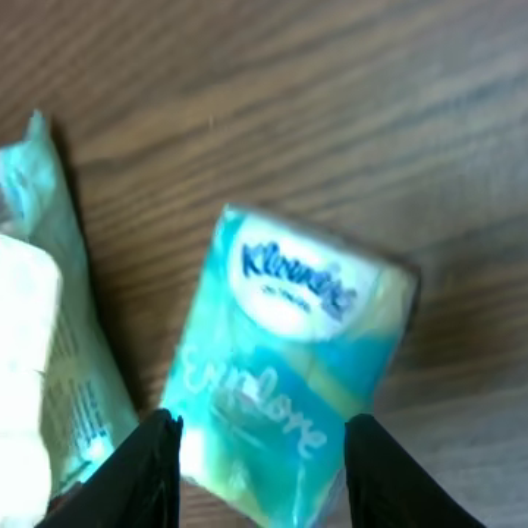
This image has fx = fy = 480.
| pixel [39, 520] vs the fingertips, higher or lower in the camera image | Lower |
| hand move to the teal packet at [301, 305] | Right 1 cm, up 1 cm and forward 3 cm |
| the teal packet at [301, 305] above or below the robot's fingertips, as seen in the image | Above |
